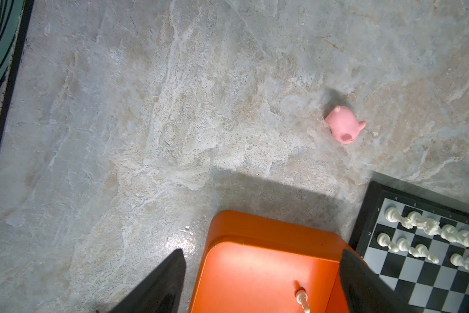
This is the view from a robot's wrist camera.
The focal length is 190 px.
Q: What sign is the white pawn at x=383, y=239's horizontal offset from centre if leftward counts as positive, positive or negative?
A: Negative
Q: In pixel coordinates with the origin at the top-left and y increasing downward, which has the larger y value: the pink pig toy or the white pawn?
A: The white pawn
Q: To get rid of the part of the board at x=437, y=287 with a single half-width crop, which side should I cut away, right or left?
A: Right
